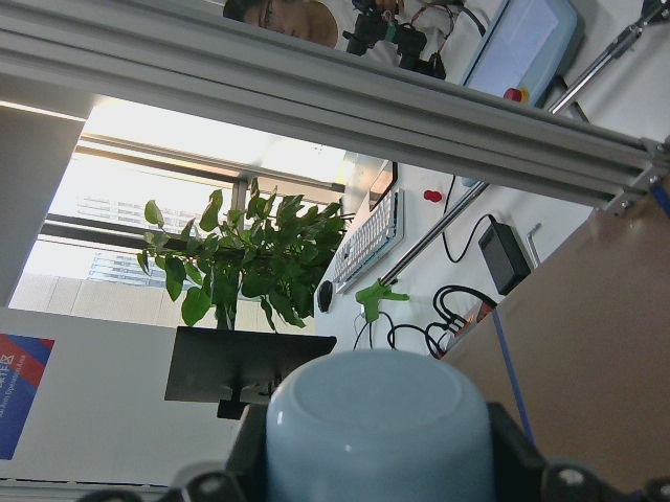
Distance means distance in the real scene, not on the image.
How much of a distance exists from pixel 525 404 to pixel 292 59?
1.419 ft

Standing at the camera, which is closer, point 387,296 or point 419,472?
point 419,472

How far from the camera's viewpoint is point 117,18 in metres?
0.289

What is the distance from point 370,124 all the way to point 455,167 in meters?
0.084

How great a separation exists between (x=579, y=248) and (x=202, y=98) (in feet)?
1.262

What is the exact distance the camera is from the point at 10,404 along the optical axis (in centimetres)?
219.5

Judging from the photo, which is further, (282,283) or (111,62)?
(282,283)

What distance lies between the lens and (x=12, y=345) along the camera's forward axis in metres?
2.353

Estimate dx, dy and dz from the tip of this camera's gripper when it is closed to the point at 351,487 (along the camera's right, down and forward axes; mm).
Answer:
(-9, -6, -55)

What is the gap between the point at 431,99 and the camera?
339mm

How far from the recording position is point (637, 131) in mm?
540

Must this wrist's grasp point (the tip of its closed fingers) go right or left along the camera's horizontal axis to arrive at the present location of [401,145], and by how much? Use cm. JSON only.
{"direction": "right", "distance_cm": 3.7}

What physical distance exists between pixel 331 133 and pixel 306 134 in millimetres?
18

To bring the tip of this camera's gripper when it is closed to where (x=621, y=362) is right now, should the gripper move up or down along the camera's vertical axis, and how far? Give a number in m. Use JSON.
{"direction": "down", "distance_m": 0.040}

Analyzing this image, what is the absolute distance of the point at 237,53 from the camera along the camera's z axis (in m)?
0.309

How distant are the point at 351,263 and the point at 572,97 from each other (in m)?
0.801

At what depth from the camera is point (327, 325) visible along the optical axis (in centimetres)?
155.5

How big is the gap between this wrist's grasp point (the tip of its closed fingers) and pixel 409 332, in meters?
0.830

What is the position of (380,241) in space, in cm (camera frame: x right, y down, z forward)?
(10.2, -2.4, 115.2)

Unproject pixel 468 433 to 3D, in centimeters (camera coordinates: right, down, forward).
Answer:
(3.0, 4.2, 11.3)

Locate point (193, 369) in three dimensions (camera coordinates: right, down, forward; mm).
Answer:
(-314, 259, 1061)

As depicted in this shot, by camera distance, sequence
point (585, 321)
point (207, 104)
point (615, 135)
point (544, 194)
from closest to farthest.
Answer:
point (207, 104), point (615, 135), point (544, 194), point (585, 321)

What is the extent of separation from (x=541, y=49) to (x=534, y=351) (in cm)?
41.9

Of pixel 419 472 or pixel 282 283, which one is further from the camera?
pixel 282 283

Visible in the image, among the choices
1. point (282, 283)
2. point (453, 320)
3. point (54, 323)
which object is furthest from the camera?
point (282, 283)

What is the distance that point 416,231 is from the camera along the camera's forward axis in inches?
40.61

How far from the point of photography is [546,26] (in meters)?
0.665
